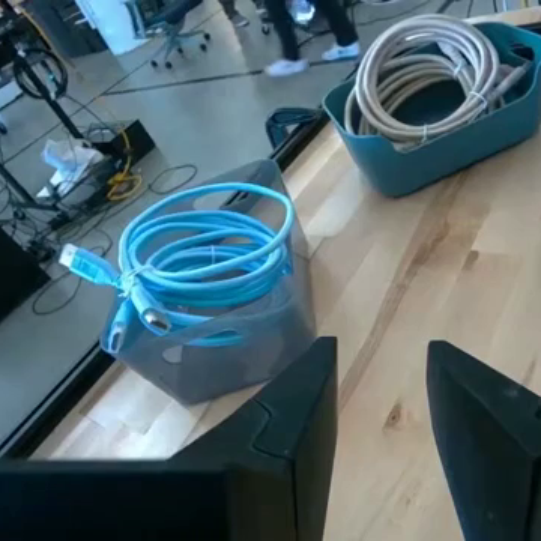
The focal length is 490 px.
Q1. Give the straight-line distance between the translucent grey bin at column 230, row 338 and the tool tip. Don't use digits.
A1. two hundred thirty-six millimetres

